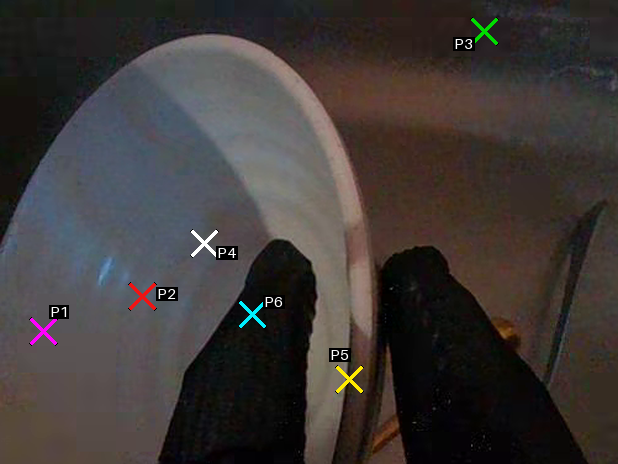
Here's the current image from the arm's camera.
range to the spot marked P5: 7.7cm
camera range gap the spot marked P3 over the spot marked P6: 17.6cm
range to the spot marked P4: 17.2cm
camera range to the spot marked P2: 17.8cm
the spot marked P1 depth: 17.2cm
